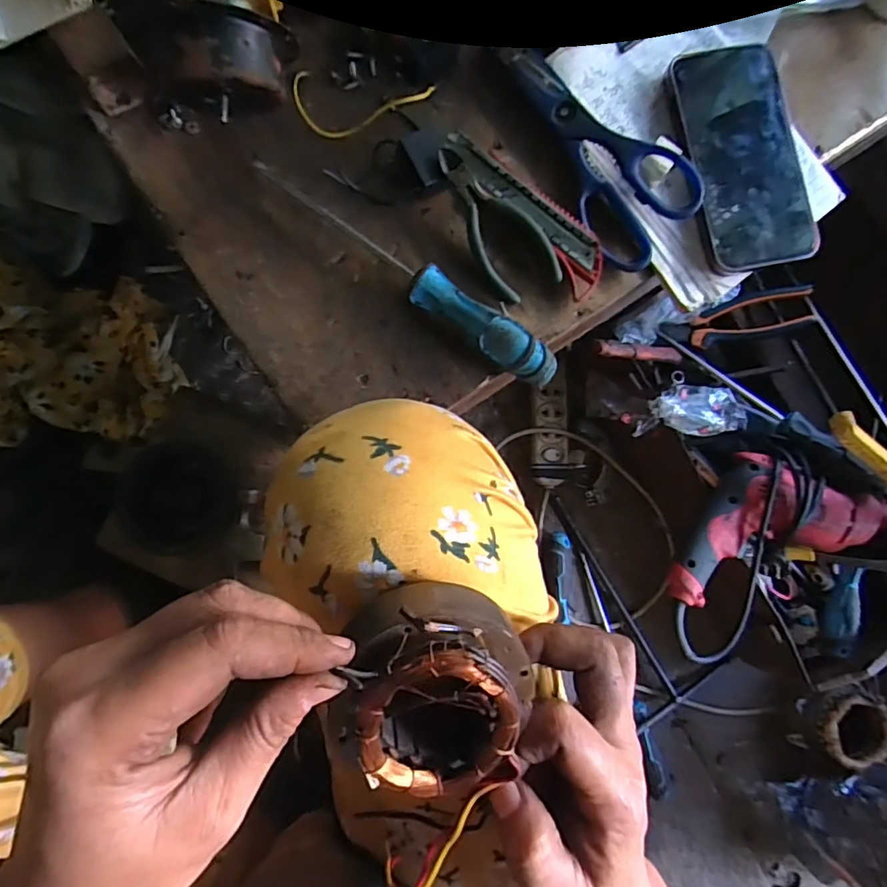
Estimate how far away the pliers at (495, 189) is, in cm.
37.2
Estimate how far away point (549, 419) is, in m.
0.667
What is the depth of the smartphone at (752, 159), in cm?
38.1
